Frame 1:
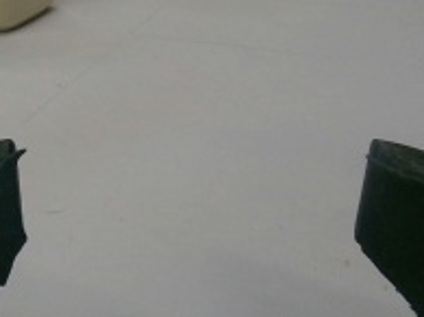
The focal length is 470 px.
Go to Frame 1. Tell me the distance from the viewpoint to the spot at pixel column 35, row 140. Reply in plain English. It's roughly 235 mm from the lens.
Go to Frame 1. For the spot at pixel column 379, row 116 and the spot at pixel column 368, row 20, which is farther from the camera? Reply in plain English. I'd go with the spot at pixel column 368, row 20.
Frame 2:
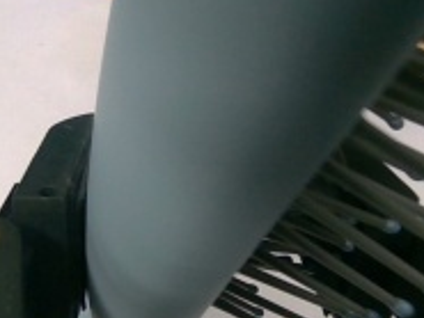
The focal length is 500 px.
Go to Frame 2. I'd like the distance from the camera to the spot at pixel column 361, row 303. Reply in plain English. Close to 82 mm.
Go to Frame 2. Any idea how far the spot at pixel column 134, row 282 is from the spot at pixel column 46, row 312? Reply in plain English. It comes to 16 mm.
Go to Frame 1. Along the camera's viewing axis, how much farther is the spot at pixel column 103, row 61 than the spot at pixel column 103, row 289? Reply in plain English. Around 146 mm, I think.
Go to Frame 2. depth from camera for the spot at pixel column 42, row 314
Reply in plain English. I'd say 77 mm.
